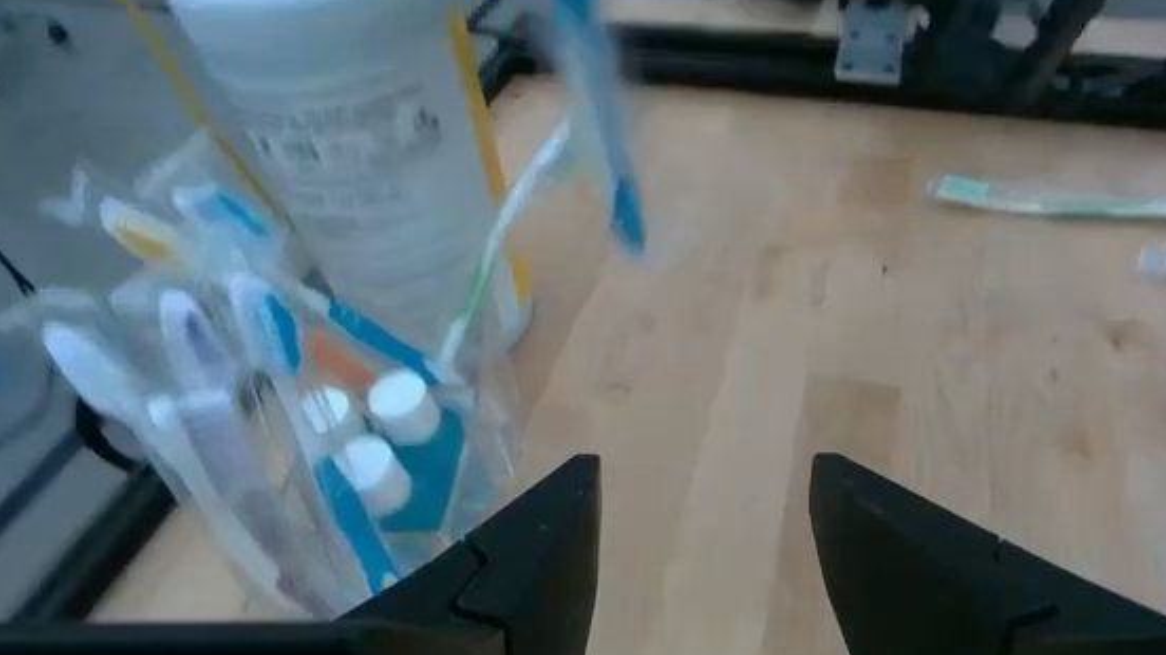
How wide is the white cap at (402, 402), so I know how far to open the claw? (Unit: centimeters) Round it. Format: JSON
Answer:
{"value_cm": 2}
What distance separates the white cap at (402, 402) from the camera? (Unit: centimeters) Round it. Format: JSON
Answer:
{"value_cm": 26}
